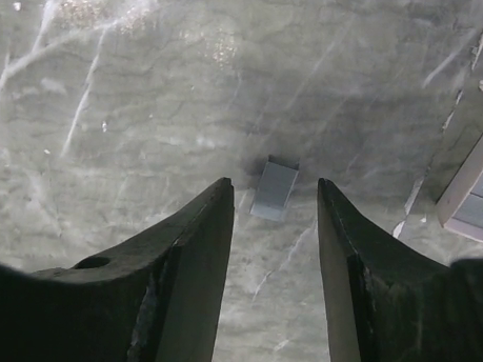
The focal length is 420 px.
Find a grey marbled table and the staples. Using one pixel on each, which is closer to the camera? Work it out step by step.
Grey marbled table: at (134, 32), depth ≈ 14.2 cm
Staples: at (275, 192), depth ≈ 16.7 cm
Comparison: 14.2 < 16.7
Closer to the camera: grey marbled table
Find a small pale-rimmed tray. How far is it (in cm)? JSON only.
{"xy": [475, 171], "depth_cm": 14.9}
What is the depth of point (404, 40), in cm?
13.8
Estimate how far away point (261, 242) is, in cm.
18.2
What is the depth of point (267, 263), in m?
0.188
